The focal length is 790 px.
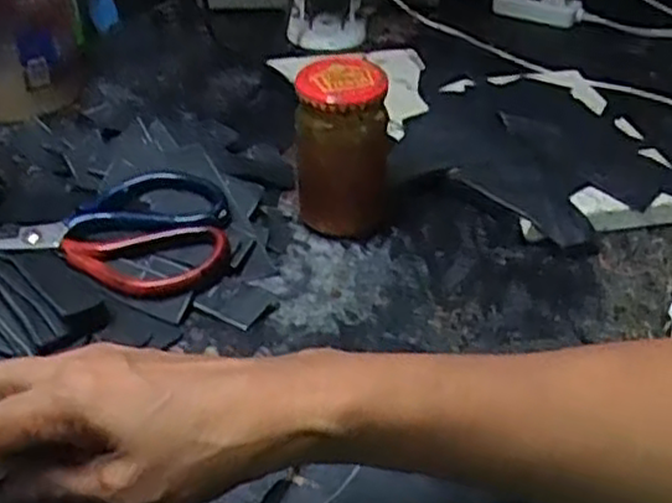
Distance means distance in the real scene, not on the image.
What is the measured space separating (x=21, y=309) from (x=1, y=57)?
29.1 cm

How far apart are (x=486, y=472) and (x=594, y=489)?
43 millimetres

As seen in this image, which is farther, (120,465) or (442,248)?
(442,248)

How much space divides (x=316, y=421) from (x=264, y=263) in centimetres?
24.4

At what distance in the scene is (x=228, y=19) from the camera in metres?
0.840

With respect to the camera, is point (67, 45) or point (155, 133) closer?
point (155, 133)

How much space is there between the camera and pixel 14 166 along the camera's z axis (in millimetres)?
625

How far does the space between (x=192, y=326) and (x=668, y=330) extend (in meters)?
0.293

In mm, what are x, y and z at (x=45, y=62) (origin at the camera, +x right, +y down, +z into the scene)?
(-243, -158, 664)

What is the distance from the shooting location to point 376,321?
477mm

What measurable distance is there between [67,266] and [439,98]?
0.333 metres

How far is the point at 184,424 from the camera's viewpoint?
277 mm

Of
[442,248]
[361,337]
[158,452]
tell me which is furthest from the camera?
[442,248]

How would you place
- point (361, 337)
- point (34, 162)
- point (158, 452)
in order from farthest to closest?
1. point (34, 162)
2. point (361, 337)
3. point (158, 452)

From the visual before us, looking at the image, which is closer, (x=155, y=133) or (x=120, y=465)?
(x=120, y=465)

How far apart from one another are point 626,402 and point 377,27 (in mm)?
641

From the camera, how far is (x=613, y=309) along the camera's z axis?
48.2cm

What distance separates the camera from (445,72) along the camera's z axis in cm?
70.3

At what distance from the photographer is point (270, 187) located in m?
0.588

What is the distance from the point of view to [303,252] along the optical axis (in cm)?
53.6

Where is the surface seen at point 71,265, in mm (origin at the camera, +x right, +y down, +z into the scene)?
(-165, 9, 493)

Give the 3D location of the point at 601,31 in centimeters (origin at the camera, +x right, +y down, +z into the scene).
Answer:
(28.6, -23.7, 84.4)

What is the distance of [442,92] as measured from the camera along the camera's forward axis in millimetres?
668
